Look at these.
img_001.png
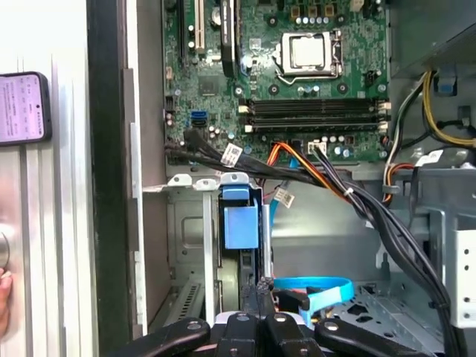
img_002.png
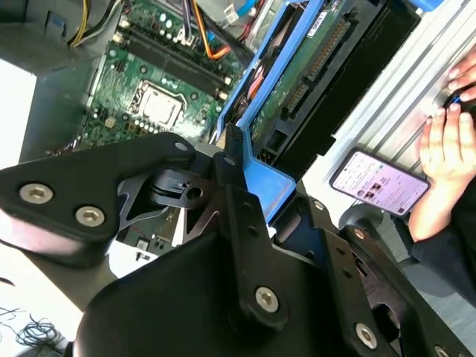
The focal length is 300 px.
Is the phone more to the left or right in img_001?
left
